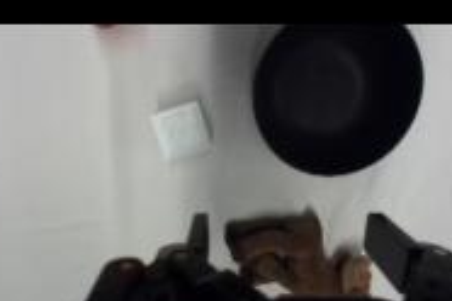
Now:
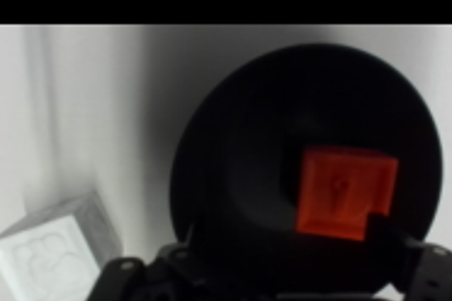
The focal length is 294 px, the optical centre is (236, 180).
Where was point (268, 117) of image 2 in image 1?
[312, 52]
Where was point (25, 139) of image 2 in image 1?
[162, 61]
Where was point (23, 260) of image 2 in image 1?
[167, 126]
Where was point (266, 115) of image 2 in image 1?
[310, 50]
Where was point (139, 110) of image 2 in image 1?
[230, 44]
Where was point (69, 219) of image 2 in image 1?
[194, 104]
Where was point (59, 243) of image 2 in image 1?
[187, 118]
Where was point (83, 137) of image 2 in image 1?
[195, 61]
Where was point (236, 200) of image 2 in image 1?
[286, 108]
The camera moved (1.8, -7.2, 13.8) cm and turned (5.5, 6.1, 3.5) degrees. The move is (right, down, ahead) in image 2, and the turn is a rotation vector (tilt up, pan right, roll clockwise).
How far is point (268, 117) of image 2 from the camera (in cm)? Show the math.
Match in image 1: (312, 52)
Lens distortion: small
With the camera's turn undone = (312, 52) rotated by (-5.5, -6.1, -3.5) degrees = (271, 83)
Shift in y = 83 - 117 = -34 px
Pixels from centre = 83 - 180 = -97 px
Depth = (focal length · move down - pixels from centre · move ahead) / shift = (294 · (-7.2) - (-97) · 13.8) / (-34) = (-2116.8 - (-1338.6)) / (-34) = -778.2 / (-34) = 22.9 cm
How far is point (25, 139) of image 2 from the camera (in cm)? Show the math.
Match in image 1: (162, 61)
Lens distortion: small
With the camera's turn undone = (162, 61) rotated by (-5.5, -6.1, -3.5) degrees = (124, 95)
Shift in x = 124 - 25 = 99 px
Pixels from centre = 124 - 236 = -112 px
Depth = (focal length · move right - pixels from centre · move ahead) / shift = (294 · 1.8 - (-112) · 13.8) / 99 = (529.2 - (-1545.6)) / 99 = 2074.8 / 99 = 21.0 cm
